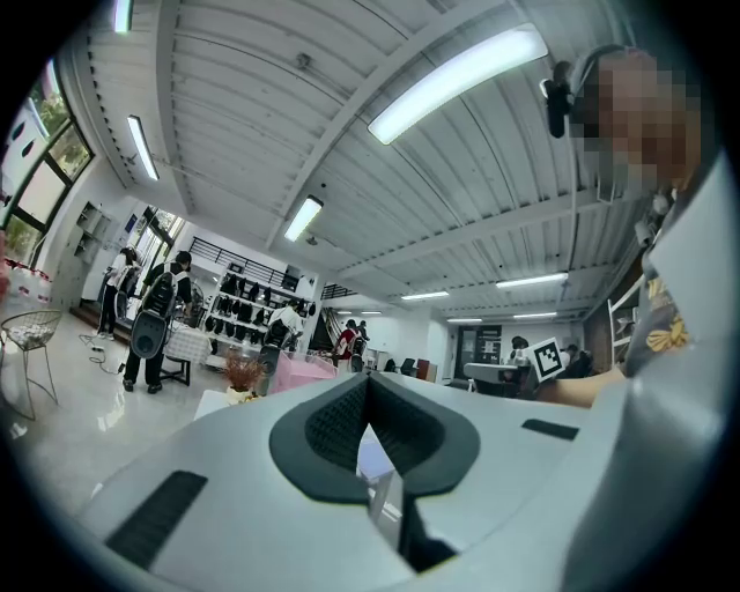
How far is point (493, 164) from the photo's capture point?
1.182 meters

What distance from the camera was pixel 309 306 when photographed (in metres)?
3.472

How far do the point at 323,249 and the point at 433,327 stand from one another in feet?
12.159

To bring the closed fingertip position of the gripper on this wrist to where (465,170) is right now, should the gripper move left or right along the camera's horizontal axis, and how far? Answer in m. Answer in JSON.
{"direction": "right", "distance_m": 0.913}

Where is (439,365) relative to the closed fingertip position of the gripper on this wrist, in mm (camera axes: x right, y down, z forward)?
(2190, 2164, 4847)

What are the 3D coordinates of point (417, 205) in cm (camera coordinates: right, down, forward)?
(58.3, -105.6, 189.9)

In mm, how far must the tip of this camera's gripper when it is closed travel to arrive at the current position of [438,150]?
1835

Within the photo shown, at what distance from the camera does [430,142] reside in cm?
117.1

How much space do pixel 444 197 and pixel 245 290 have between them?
3.426 meters

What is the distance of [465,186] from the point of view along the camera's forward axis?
150.7cm

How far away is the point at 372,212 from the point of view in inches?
84.69

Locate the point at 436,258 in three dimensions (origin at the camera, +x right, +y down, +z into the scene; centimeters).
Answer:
(117.1, -62.1, 287.5)

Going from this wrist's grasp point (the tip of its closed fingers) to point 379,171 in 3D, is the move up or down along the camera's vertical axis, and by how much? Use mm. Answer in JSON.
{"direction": "up", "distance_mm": 1301}

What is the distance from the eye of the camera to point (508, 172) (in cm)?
119.4

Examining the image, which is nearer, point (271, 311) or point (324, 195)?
point (324, 195)

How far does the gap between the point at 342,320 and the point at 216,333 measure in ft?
14.541

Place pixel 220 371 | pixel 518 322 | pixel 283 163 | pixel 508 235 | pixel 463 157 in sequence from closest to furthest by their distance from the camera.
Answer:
pixel 463 157 < pixel 283 163 < pixel 508 235 < pixel 220 371 < pixel 518 322

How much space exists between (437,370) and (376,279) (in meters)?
3.411

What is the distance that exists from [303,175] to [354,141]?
1.994 ft

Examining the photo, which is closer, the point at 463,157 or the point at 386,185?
the point at 463,157

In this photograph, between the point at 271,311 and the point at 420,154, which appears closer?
the point at 420,154

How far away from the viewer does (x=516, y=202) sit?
57.71 inches

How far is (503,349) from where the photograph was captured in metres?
4.551

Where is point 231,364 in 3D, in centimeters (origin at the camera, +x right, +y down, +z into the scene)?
(-59.2, 30.6, 61.4)

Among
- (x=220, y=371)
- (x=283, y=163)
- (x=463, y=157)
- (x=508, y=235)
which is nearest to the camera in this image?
(x=463, y=157)

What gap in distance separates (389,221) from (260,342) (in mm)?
2932

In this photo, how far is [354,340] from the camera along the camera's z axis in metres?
3.048
